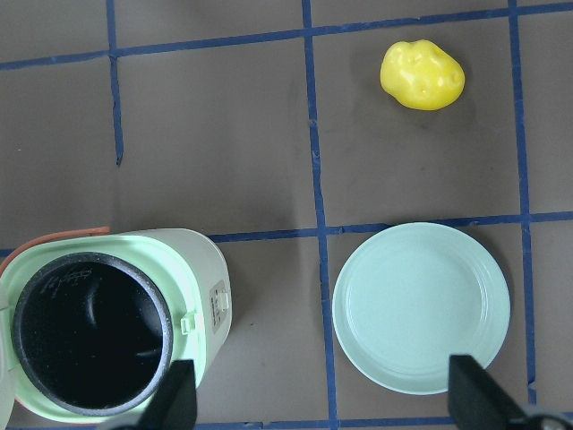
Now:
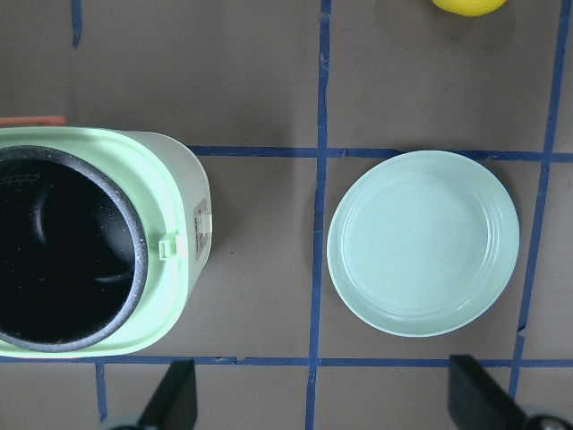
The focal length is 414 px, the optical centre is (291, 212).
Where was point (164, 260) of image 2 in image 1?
[186, 334]
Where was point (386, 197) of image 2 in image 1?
[381, 266]
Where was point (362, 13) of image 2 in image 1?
[343, 116]
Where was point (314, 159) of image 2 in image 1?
[315, 238]
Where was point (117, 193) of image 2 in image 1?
[148, 283]
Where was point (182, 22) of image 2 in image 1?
[200, 139]
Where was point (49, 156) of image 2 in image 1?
[98, 259]
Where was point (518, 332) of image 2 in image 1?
[529, 385]
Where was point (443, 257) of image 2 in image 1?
[442, 317]
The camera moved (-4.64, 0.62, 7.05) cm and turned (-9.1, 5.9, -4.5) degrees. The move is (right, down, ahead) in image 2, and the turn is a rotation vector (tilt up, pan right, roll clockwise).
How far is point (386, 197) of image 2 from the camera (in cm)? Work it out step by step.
In image 1: (381, 266)
Lens distortion: small
With the camera's turn undone = (381, 266) rotated by (9.1, -5.9, 4.5) degrees = (335, 205)
Shift in x = 335 - 386 = -51 px
Pixels from centre = 335 - 291 = 44 px
Depth = (focal length * move right - pixels from centre * move ahead) / shift = (414 * (-4.64) - 44 * 7.05) / (-51) = (-1920.96 - 310.2) / (-51) = -2231.16 / (-51) = 43.7 cm
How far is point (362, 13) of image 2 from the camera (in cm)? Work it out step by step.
In image 1: (343, 116)
Lens distortion: small
With the camera's turn undone = (343, 116) rotated by (9.1, -5.9, 4.5) degrees = (312, 48)
Shift in x = 312 - 362 = -50 px
Pixels from centre = 312 - 291 = 21 px
Depth = (focal length * move right - pixels from centre * move ahead) / shift = (414 * (-4.64) - 21 * 7.05) / (-50) = (-1920.96 - 148.05) / (-50) = -2069.01 / (-50) = 41.4 cm
